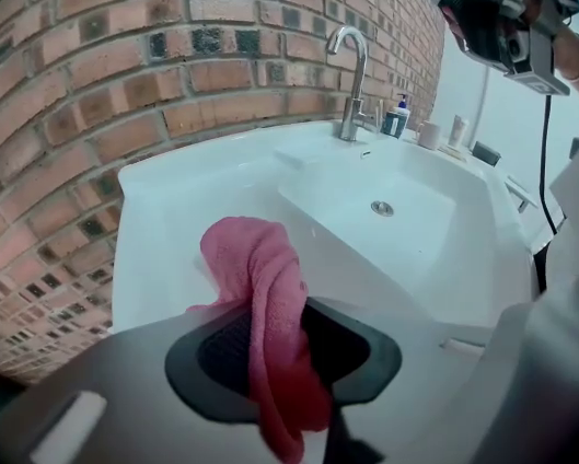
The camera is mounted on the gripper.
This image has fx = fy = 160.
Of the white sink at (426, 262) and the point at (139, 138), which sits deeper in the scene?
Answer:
Farther: the white sink at (426, 262)
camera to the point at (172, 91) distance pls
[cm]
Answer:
Depth: 16.6 cm.
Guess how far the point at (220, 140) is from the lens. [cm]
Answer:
Approximately 26.1 cm.
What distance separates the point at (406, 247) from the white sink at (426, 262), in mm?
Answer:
My estimate is 52 mm.
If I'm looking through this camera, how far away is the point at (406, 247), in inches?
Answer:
The camera is 13.0 in from the point at (406, 247).
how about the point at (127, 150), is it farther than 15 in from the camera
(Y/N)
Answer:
N
